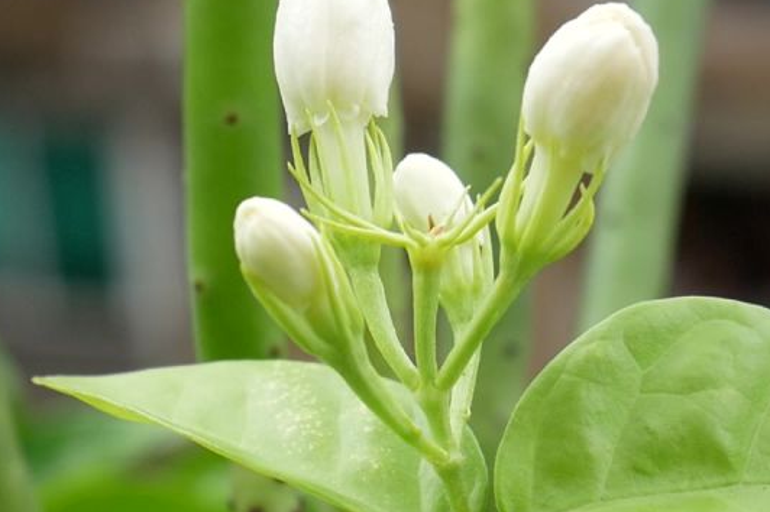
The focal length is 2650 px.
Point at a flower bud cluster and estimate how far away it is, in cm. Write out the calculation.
Location: (421, 187)
Opposite edges: (254, 291), (640, 20)
Span in pixels = sqrt((640 - 254)^2 + (291 - 20)^2) = 472 px
Actual span ≈ 5.2 cm
Distance from the camera = focal length * actual span / span in pixels = 2650 * 5.2 / 472 = 29.2 cm
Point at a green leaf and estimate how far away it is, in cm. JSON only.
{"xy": [734, 453], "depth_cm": 29.0}
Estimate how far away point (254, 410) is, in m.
0.296
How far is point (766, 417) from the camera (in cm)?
29.1
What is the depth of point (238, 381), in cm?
29.9
